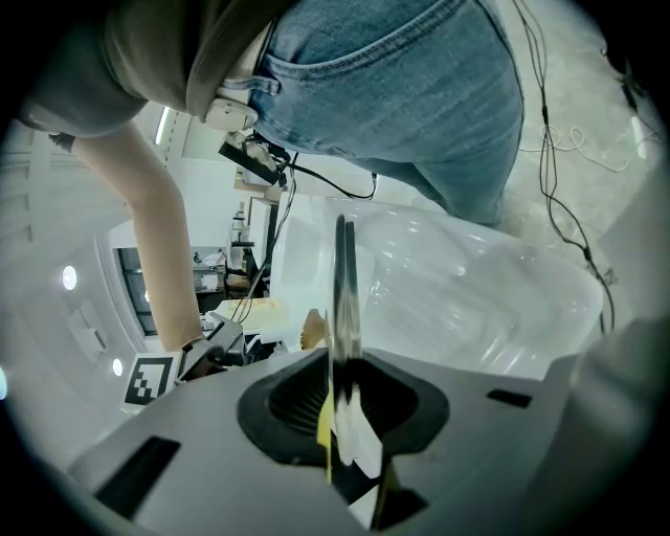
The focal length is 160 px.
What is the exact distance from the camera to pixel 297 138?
0.488 feet

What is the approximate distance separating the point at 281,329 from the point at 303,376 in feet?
1.374

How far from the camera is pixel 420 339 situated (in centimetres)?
18.0

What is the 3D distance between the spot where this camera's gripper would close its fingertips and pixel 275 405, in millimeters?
69

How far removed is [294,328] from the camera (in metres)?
0.460

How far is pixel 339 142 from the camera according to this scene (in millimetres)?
158

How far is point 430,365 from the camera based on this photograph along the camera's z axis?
0.064 metres

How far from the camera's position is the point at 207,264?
313.3cm

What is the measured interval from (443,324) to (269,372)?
0.607 feet

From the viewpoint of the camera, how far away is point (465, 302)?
0.145m

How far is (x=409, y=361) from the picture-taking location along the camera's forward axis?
73 millimetres

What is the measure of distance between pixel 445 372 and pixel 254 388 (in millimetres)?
84

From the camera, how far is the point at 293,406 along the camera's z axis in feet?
0.197

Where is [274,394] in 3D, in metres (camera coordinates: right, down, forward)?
(-0.025, 0.052, 0.051)

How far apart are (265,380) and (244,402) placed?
15 mm

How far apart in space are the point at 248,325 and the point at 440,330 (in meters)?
0.489

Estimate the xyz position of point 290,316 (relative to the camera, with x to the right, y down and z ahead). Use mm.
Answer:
(-156, 171, 510)

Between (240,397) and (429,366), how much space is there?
8.4 centimetres

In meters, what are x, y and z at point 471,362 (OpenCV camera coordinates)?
(0.153, 0.109, 0.129)
